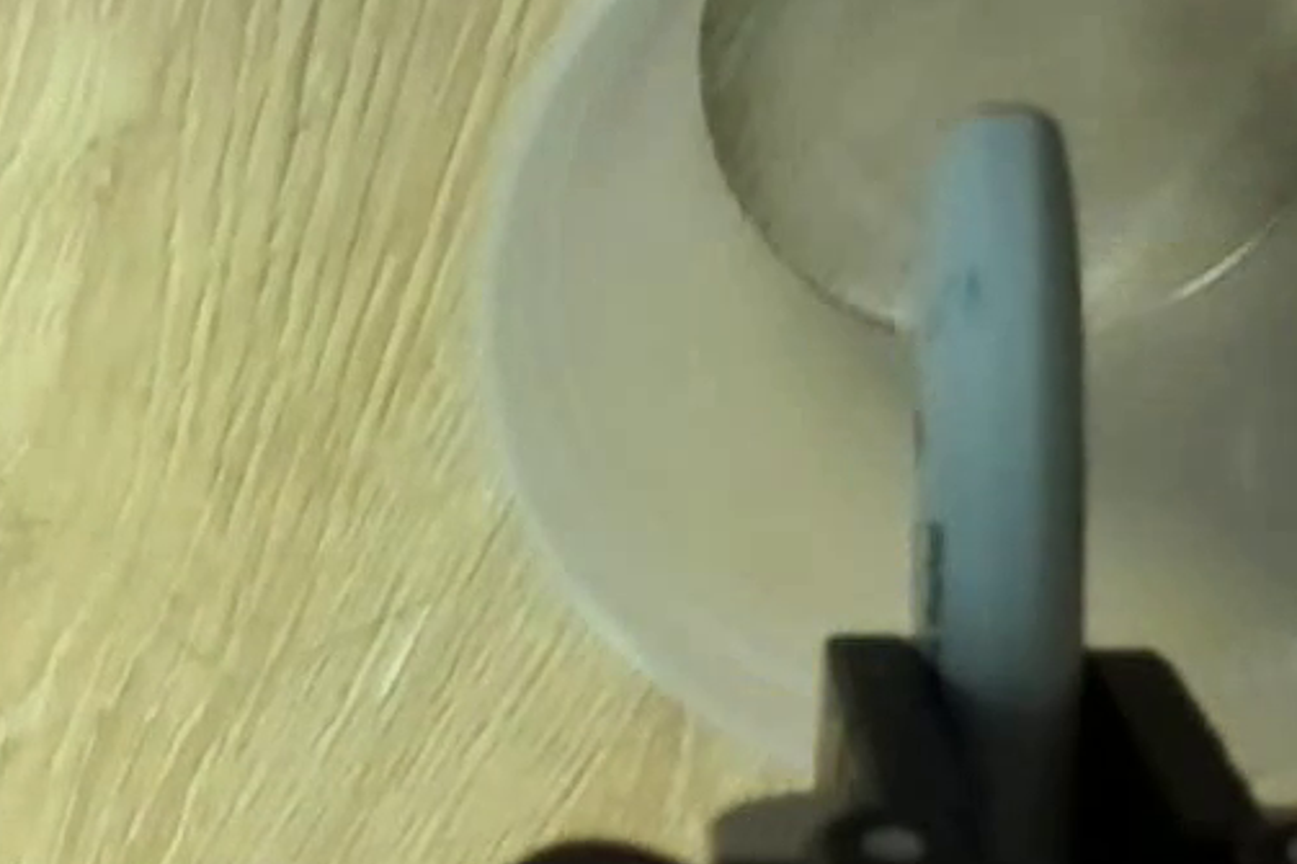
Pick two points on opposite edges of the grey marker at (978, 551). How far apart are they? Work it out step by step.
Physical span: about 1.4 cm
Edge pixels: (916, 551), (1081, 551)
Span in pixels = 1081 - 916 = 165 px
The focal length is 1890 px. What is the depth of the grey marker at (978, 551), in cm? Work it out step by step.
Depth = focal length * physical span / span in pixels = 1890 * 1.4 / 165 = 16.0 cm
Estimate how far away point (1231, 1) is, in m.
0.226
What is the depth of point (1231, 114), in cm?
23.4
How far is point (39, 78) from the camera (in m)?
0.249
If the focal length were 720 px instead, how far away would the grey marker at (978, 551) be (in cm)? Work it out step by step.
Depth = focal length * physical span / span in pixels = 720 * 1.4 / 165 = 6.1 cm
